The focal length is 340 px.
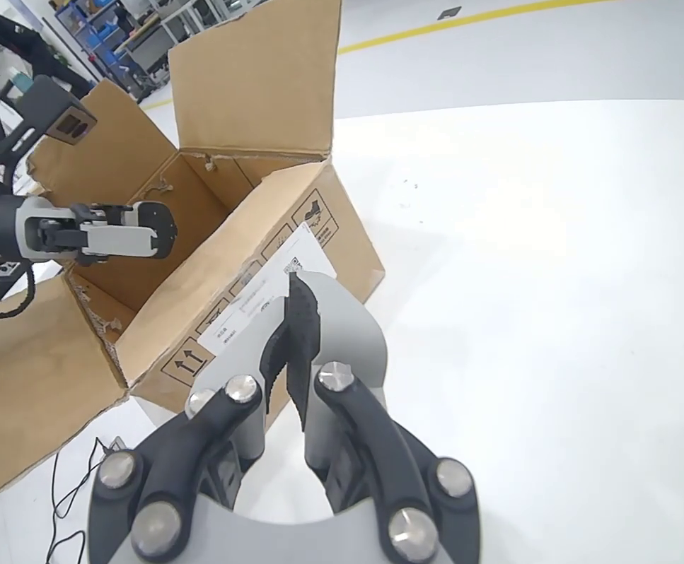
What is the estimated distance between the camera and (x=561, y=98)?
4.402 feet

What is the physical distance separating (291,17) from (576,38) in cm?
181.5

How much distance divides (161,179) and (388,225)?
0.955 feet

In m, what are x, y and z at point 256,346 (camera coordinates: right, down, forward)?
(-0.025, 0.018, 0.095)

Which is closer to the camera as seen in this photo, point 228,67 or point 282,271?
point 282,271

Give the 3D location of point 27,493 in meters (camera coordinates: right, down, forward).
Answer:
(-1.361, 0.925, 1.208)

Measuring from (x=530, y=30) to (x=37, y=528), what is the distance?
3.07 m

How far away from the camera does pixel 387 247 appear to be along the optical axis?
1.351 feet

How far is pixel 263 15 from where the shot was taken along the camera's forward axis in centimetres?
28.6

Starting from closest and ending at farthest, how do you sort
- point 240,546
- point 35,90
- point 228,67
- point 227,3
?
point 240,546, point 35,90, point 228,67, point 227,3

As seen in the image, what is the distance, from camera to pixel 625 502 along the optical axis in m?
0.21

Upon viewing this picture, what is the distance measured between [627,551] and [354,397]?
245mm

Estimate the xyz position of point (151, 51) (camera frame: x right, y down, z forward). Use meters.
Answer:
(-2.635, -3.229, 4.403)

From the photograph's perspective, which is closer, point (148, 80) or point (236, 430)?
point (236, 430)

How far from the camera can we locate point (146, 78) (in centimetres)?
448.0

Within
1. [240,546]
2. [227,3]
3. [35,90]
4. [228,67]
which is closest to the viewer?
[240,546]

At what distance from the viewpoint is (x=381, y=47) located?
2.20 meters

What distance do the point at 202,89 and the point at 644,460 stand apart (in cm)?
50.8

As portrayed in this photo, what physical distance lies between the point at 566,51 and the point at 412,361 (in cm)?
178.1

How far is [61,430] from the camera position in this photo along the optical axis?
192 millimetres

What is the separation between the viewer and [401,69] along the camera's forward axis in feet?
6.38

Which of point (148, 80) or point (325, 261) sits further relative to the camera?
point (148, 80)

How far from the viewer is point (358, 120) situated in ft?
2.00
